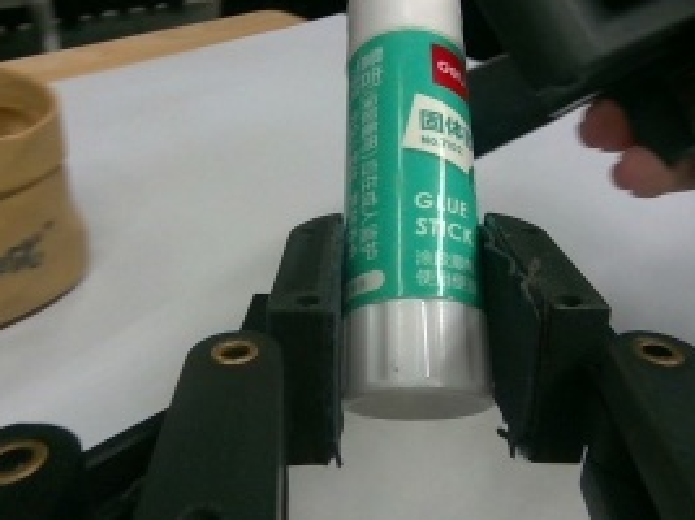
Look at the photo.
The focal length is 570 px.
Prompt: which of the spot at pixel (87, 81) and the spot at pixel (511, 419) does the camera see from farther away
Response: the spot at pixel (87, 81)

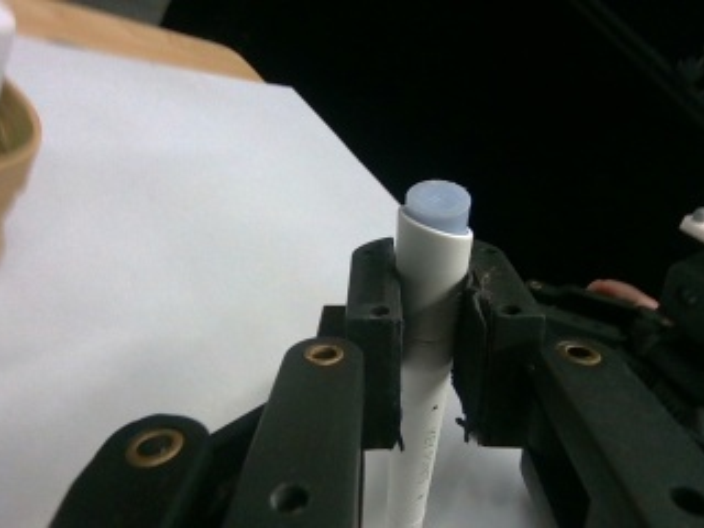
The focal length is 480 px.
Prompt: which of the spot at pixel (526, 269) and the spot at pixel (168, 137) does the camera see from farther away
Response: the spot at pixel (526, 269)

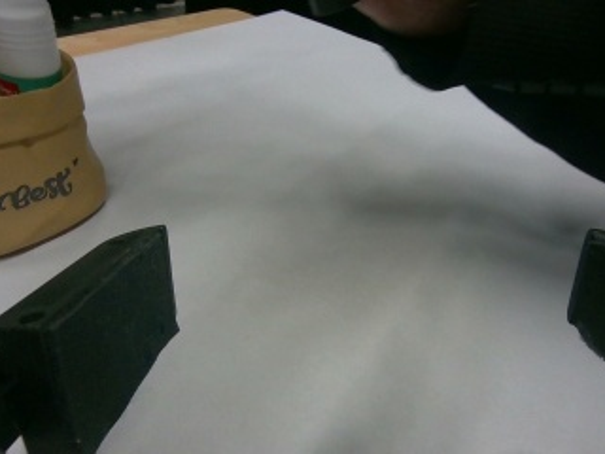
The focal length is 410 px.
Prompt: which of the spot at pixel (224, 222) and the spot at pixel (518, 411) does the camera see from farther away
Response: the spot at pixel (224, 222)

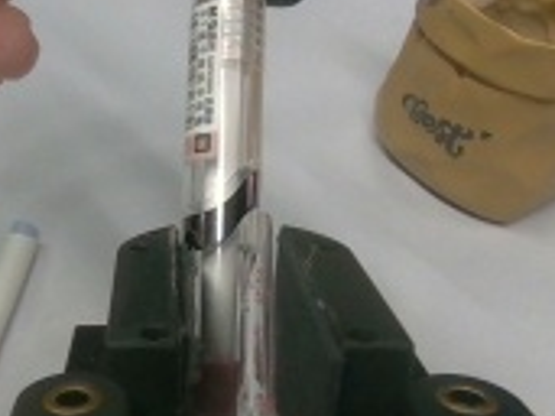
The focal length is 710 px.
Prompt: which of the spot at pixel (423, 310) and the spot at pixel (352, 99) does the camera see from farther away
Response: the spot at pixel (352, 99)

